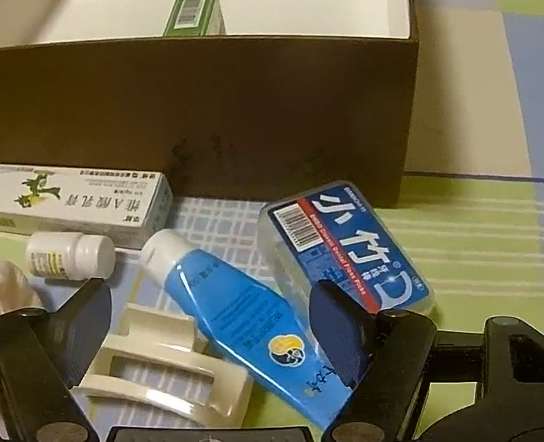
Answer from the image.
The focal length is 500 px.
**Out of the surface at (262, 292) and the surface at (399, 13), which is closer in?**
the surface at (262, 292)

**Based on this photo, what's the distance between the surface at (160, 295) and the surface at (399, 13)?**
10.7 inches

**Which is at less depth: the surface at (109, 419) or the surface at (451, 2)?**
the surface at (109, 419)

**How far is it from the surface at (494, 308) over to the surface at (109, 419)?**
8.0 inches

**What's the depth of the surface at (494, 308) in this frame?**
9.6 inches

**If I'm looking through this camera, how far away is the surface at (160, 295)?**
10.6 inches

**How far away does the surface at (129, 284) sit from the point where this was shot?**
10.9 inches

